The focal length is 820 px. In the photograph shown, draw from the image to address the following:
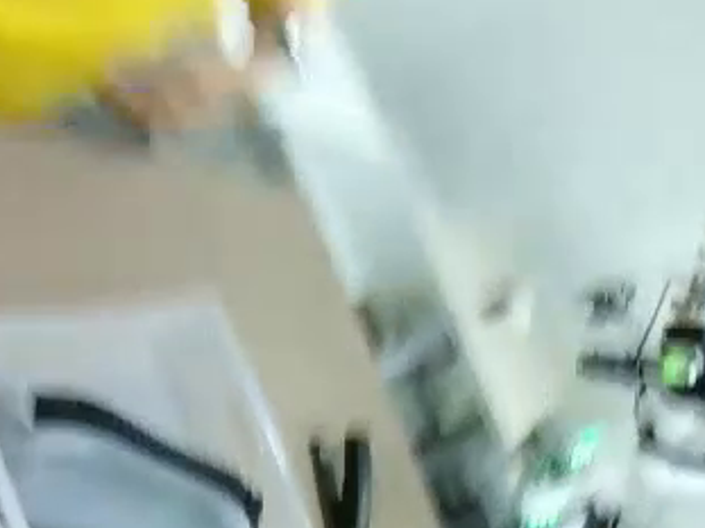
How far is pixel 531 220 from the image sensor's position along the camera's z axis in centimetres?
362.1

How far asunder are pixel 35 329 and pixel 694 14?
3.55 metres

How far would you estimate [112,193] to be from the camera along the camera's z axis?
0.74 meters

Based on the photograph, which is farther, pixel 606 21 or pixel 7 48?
pixel 606 21

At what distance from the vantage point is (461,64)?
375.4cm

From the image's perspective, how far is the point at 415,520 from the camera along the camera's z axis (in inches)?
39.36

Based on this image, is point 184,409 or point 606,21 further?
point 606,21

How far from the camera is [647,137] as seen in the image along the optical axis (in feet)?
11.26

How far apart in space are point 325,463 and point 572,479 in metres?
1.42

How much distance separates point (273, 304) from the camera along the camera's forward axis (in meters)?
0.92

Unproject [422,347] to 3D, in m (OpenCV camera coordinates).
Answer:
(0.193, 0.224, 2.217)

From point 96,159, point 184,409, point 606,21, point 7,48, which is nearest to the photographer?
point 7,48

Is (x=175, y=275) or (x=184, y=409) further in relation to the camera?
(x=175, y=275)

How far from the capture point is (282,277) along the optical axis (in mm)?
965

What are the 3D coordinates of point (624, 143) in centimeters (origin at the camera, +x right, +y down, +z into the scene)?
(119.9, -53.9, 346.9)

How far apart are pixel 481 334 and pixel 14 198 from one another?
1.53m

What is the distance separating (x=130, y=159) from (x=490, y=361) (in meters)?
1.35

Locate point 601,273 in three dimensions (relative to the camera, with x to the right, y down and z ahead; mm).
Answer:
(1093, 22, 3497)

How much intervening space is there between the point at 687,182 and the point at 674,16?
739mm

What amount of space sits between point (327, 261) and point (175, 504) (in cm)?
58.8

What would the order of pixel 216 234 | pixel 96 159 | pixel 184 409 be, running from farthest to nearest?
pixel 216 234 > pixel 96 159 > pixel 184 409

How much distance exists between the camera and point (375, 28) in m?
3.85

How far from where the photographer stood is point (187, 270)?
793 millimetres
